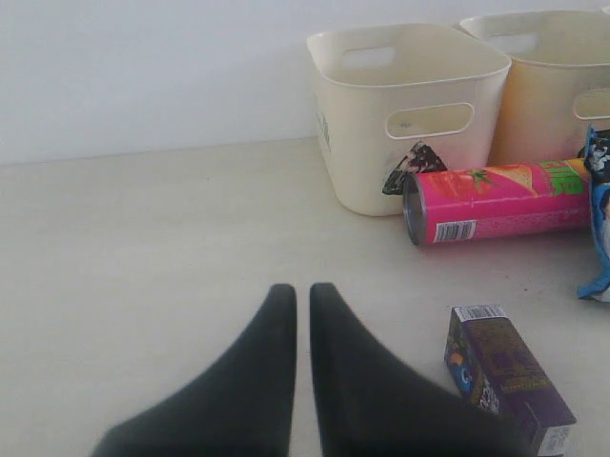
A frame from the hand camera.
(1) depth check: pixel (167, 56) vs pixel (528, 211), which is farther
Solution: pixel (167, 56)
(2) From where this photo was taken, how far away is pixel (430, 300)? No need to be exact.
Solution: 15 inches
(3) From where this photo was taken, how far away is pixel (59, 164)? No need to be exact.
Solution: 26 inches
